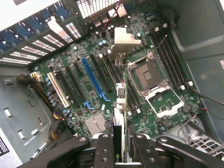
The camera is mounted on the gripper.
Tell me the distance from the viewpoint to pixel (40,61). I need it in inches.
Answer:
Around 12.3 inches.
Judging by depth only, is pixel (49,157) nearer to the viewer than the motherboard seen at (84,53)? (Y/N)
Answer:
Y
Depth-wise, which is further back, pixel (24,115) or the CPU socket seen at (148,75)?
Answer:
It would be the CPU socket seen at (148,75).
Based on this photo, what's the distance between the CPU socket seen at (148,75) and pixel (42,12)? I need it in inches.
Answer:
Close to 9.4 inches.
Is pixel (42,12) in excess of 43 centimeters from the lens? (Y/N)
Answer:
N
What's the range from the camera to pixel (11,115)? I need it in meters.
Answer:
Maybe 0.205 meters.
